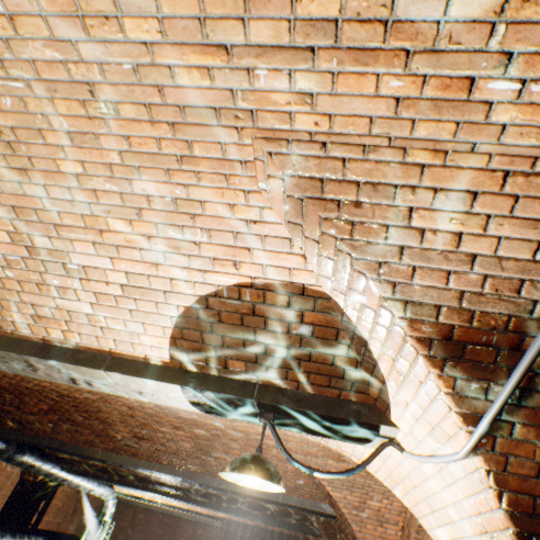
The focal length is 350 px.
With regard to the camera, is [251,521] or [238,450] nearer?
[238,450]

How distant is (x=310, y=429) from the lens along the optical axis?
2805 millimetres

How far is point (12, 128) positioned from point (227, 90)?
1.17 metres

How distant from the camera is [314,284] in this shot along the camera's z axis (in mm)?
1999

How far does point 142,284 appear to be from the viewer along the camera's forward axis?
234cm

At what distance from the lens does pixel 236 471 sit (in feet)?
7.52

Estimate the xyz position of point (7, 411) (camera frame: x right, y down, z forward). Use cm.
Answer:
(-523, 283, 702)

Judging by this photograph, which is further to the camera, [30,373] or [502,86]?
[30,373]

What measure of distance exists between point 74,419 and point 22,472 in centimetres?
1317

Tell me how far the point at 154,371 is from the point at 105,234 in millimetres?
1214

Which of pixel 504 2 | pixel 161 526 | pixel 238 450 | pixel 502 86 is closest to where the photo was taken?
pixel 504 2

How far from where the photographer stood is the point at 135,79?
147cm

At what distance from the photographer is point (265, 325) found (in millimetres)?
2293

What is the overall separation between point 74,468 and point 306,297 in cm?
1326

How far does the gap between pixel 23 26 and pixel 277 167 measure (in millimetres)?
1099

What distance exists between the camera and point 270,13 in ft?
3.93

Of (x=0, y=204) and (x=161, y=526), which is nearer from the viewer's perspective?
(x=0, y=204)

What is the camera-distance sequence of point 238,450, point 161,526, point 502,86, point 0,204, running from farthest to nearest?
point 161,526, point 238,450, point 0,204, point 502,86

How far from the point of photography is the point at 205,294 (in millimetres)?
2256

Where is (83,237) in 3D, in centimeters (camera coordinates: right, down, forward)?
(-114, -19, 220)

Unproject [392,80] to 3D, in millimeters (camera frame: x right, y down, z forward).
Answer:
(429, -658, 1250)

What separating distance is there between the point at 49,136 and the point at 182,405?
227cm

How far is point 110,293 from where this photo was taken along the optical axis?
8.10 feet
